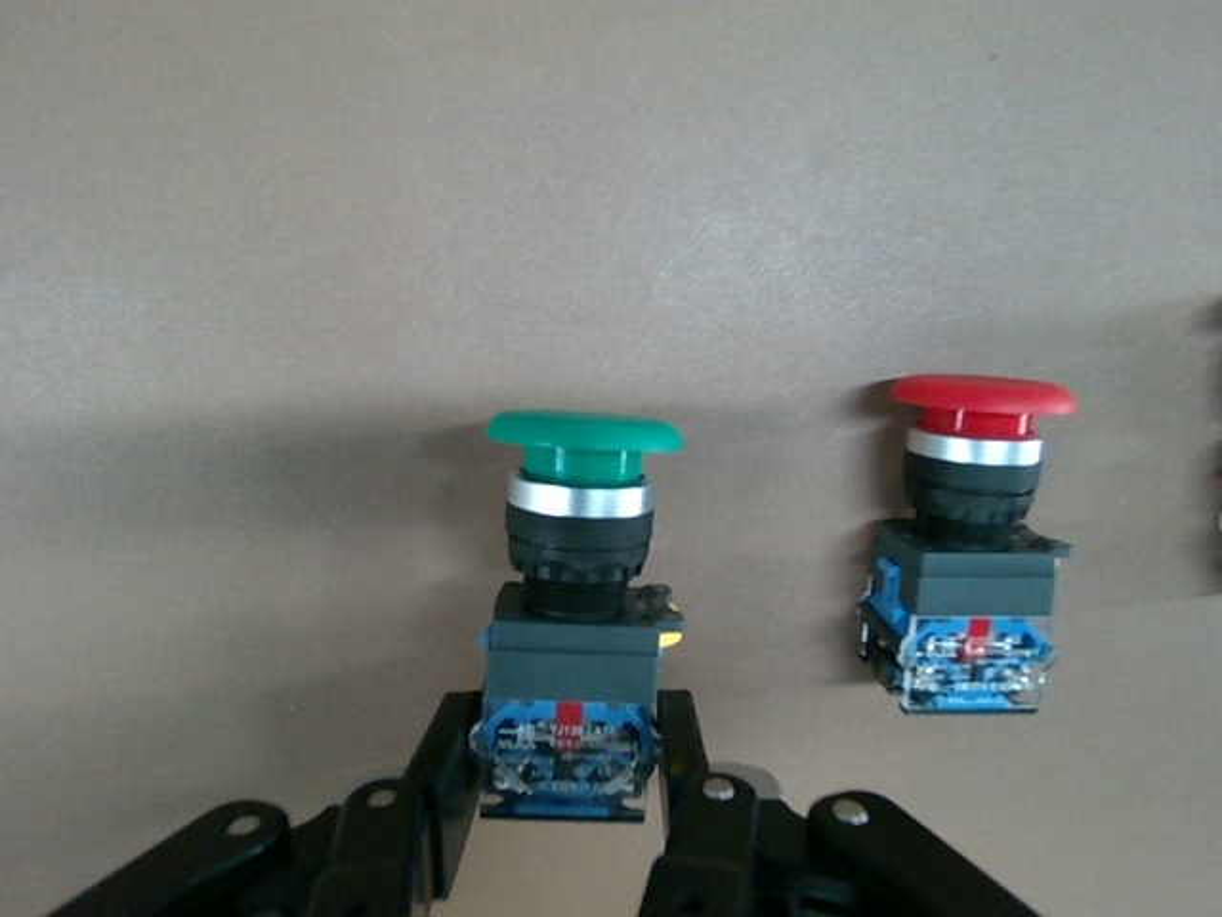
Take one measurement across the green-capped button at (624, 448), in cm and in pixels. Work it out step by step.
True span ≈ 2.9 cm
Opposite edges: (524, 448), (680, 448)
Span in pixels = 680 − 524 = 156 px
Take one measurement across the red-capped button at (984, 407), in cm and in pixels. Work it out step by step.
True span ≈ 1.3 cm
Opposite edges: (984, 377), (984, 438)
Span in pixels = 438 − 377 = 61 px
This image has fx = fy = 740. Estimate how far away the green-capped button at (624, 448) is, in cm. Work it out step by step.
Depth = focal length × true span ÷ span in pixels = 740 × 2.9 ÷ 156 = 13.8 cm
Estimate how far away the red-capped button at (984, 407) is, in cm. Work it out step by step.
Depth = focal length × true span ÷ span in pixels = 740 × 1.3 ÷ 61 = 15.8 cm
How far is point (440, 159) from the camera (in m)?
0.172
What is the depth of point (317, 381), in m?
0.177
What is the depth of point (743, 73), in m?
0.172
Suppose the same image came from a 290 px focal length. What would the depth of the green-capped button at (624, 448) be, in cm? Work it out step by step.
Depth = focal length × true span ÷ span in pixels = 290 × 2.9 ÷ 156 = 5.4 cm
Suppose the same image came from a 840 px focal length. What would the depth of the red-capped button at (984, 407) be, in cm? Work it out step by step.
Depth = focal length × true span ÷ span in pixels = 840 × 1.3 ÷ 61 = 17.9 cm
